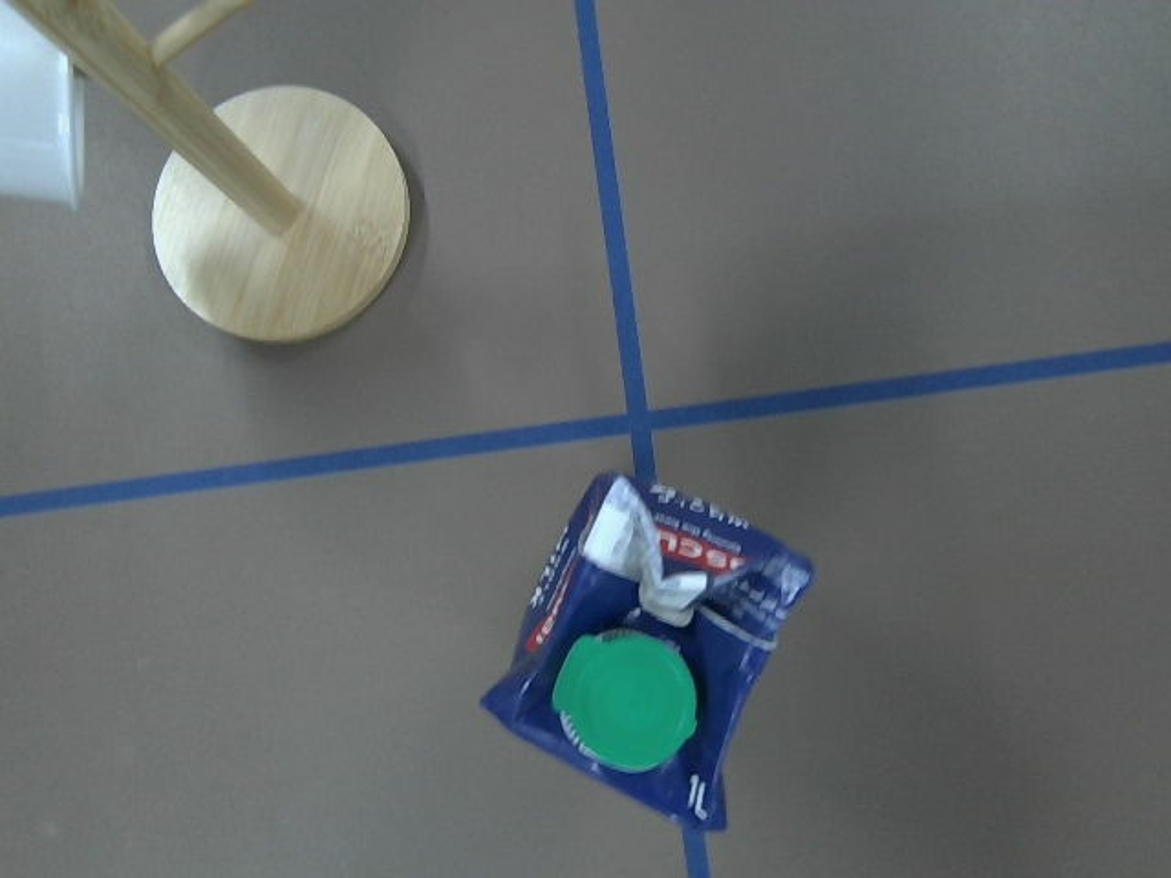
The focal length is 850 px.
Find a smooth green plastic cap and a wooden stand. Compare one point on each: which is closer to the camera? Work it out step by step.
Smooth green plastic cap: at (624, 690), depth ≈ 20.7 cm
Wooden stand: at (282, 211), depth ≈ 40.4 cm
Depths: 20.7 < 40.4
Closer: smooth green plastic cap
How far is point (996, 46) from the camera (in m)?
0.421
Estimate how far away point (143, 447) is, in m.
0.422
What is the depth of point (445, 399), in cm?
41.7
